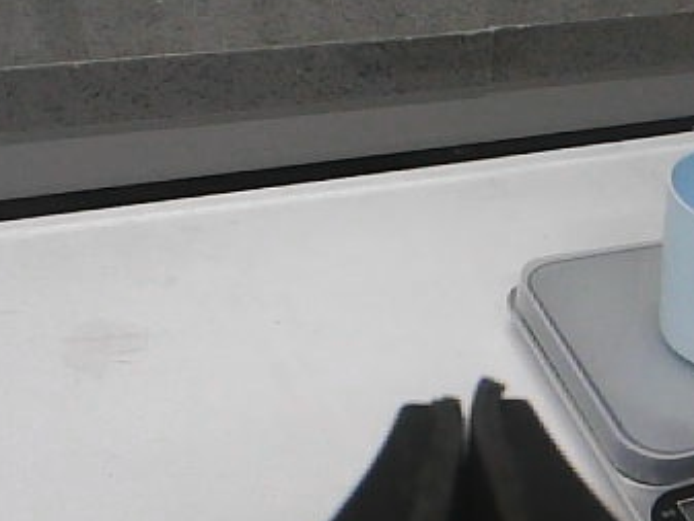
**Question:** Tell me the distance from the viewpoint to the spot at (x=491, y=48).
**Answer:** approximately 62.6 cm

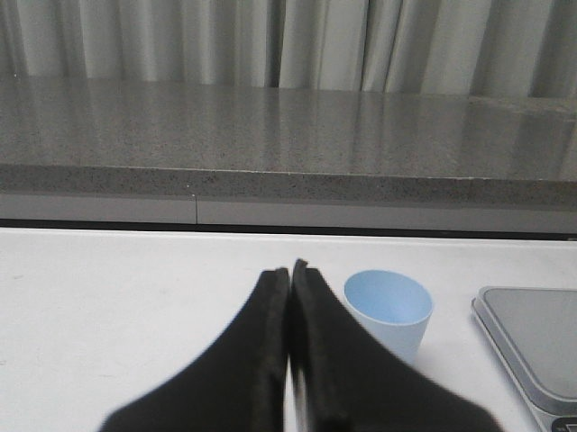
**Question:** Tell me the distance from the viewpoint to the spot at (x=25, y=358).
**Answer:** approximately 40.4 cm

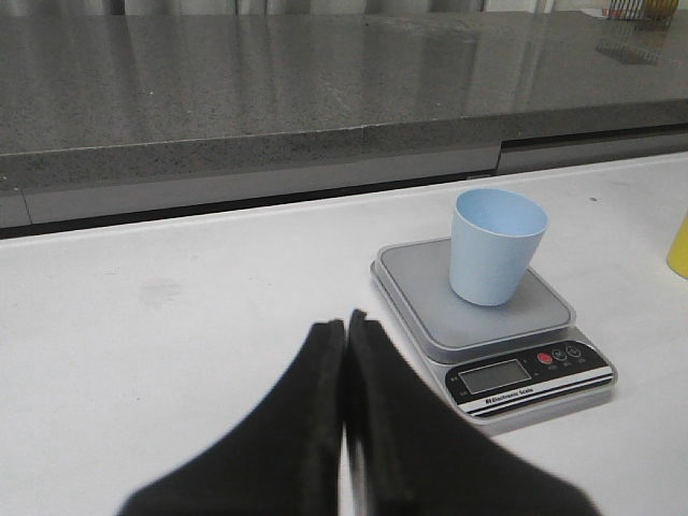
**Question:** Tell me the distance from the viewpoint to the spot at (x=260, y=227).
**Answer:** approximately 61.2 cm

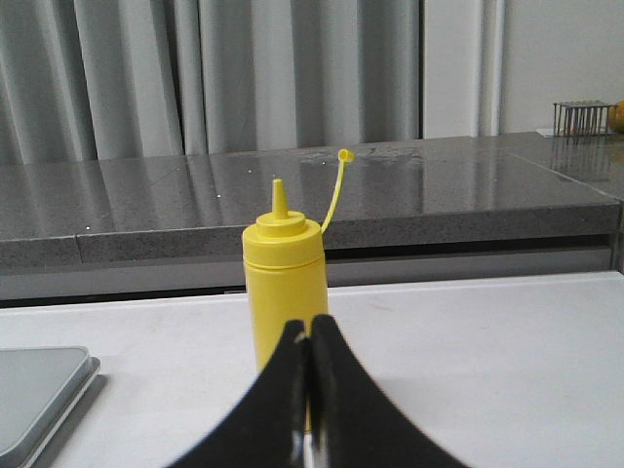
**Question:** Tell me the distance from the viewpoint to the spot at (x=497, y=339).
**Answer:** approximately 49.6 cm

